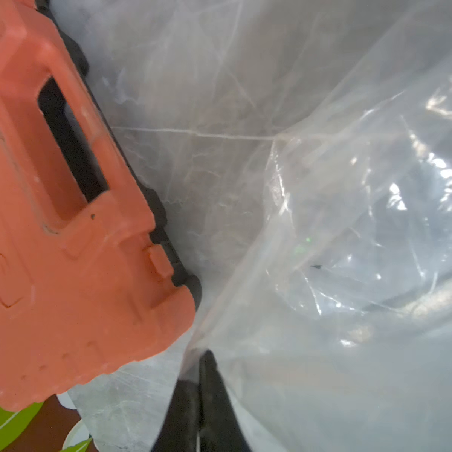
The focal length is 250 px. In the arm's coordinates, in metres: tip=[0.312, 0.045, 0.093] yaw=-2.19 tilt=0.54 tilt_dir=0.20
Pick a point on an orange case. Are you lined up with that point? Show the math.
Orange case: pixel (54, 272)
Going straight down, the gripper lands at: (246, 291)
Gap right in the picture ≈ -0.105 m
Gap up in the picture ≈ 0.016 m
Picture right, in the arm's axes = (cos(yaw), sin(yaw)) = (cos(-2.19), sin(-2.19)) = (-0.580, -0.814)
Picture up, in the arm's axes = (-sin(yaw), cos(yaw)) = (0.814, -0.580)
Move = gap right × picture right + gap up × picture up = -0.105 × (-0.580, -0.814) + 0.016 × (0.814, -0.580) = (0.074, 0.076) m
New position = tip + move = (0.312, 0.045) + (0.074, 0.076) = (0.386, 0.121) m
Length of the move = √(0.074² + 0.076²) = 0.106 m
Lined up (within 0.02 m)? 0.106 ≥ 0.02, so no
